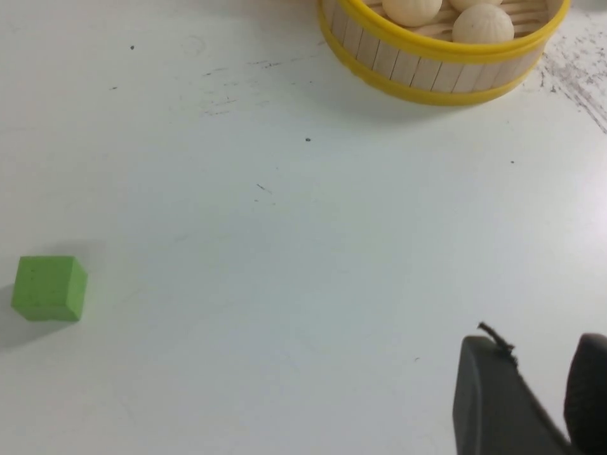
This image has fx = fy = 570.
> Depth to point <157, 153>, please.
0.471 m
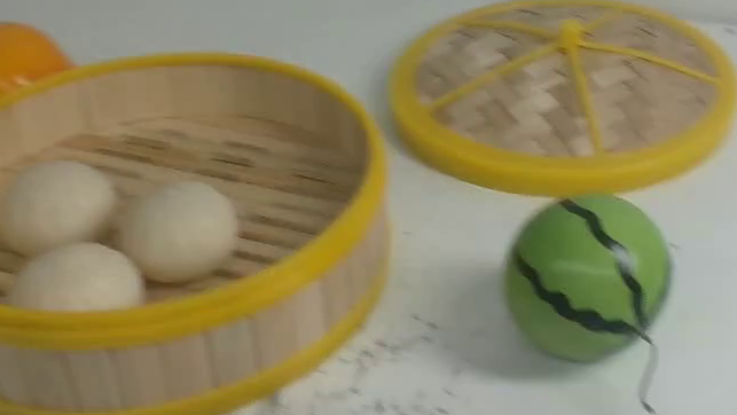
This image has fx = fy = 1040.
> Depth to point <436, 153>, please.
0.604 m
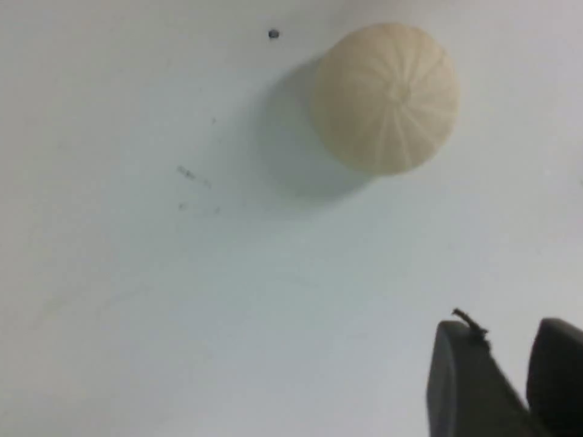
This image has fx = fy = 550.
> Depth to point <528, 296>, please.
0.230 m
